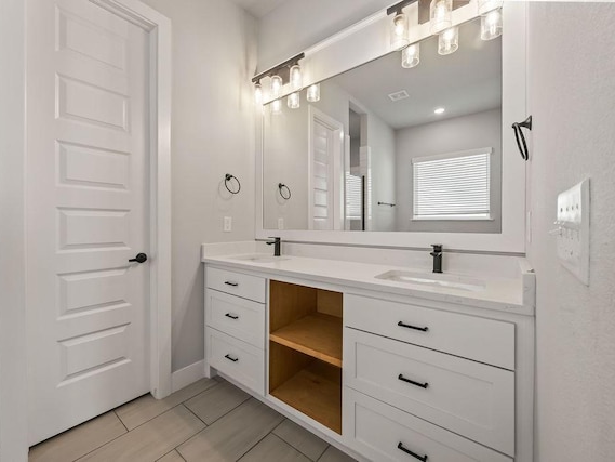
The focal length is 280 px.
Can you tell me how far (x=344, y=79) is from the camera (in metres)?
1.82

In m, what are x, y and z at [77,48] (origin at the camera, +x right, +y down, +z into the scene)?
(-1.19, -0.94, 1.39)

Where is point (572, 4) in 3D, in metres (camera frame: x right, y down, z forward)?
(0.37, -0.32, 0.41)

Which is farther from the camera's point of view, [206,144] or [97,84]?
[206,144]

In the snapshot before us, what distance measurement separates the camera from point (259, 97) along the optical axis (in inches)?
88.4

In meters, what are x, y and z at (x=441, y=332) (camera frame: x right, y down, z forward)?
(0.46, 0.35, 0.99)

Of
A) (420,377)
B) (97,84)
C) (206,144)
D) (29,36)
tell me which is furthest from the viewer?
(206,144)

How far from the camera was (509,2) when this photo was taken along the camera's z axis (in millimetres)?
1269

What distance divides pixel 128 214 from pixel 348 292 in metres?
1.33

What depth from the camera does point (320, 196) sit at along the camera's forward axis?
1.98 m

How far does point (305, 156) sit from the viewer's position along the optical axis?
2065 mm

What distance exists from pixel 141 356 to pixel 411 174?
1.93m

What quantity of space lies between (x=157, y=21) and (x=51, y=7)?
19.9 inches

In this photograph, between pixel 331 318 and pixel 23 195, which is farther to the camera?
pixel 331 318

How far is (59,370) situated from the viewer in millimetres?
1358

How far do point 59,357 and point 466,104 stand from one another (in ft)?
7.86

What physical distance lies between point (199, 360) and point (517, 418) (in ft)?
5.77

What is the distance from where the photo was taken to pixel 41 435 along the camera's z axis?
129 centimetres

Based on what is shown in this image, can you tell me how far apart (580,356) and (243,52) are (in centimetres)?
258

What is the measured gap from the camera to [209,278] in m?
1.89

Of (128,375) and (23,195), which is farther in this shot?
(128,375)

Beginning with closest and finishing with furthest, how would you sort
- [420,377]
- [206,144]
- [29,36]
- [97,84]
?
1. [420,377]
2. [29,36]
3. [97,84]
4. [206,144]

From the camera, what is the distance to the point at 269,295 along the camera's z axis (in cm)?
152
